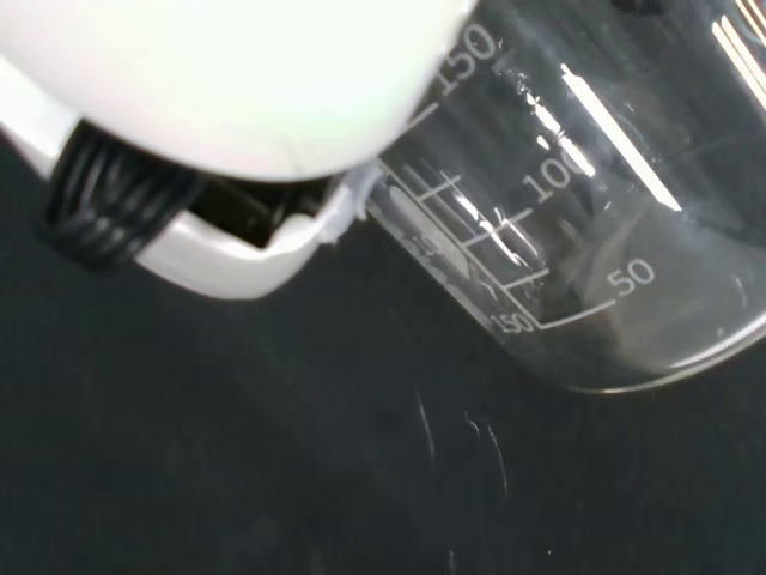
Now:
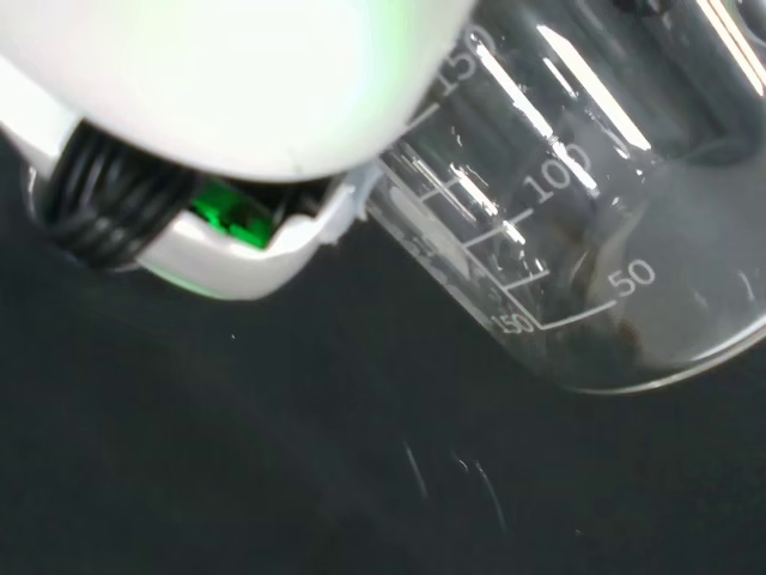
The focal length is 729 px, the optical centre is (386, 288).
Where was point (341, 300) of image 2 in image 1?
[365, 234]
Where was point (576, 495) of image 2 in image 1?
[582, 468]
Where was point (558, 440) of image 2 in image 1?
[572, 409]
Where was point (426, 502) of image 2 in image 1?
[432, 465]
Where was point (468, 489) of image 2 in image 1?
[476, 454]
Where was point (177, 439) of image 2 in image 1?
[169, 374]
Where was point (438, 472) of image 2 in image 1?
[448, 434]
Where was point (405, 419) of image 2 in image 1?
[419, 374]
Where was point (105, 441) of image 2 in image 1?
[86, 370]
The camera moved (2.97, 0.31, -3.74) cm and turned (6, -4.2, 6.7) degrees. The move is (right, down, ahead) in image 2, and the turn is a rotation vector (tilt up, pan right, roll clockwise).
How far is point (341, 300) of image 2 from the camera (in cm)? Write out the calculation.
In image 1: (365, 234)
Lens distortion: small
With the camera's turn undone = (365, 234) rotated by (-6, 4.2, -6.7) degrees = (417, 310)
Disparity in x = 417 - 341 = 76 px
Pixels from centre = 417 - 386 = 31 px
Depth = (focal length · move right - pixels from centre · move ahead) / disparity = (729 · 2.97 - 31 · (-3.74)) / 76 = (2165.13 - (-115.94)) / 76 = 2281.07 / 76 = 30.0 cm
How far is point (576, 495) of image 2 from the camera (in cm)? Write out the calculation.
In image 1: (582, 468)
Lens distortion: small
With the camera's turn undone = (582, 468) rotated by (-6, 4.2, -6.7) degrees = (673, 528)
Disparity in x = 673 - 576 = 97 px
Pixels from centre = 673 - 386 = 287 px
Depth = (focal length · move right - pixels from centre · move ahead) / disparity = (729 · 2.97 - 287 · (-3.74)) / 97 = (2165.13 - (-1073.38)) / 97 = 3238.51 / 97 = 33.4 cm
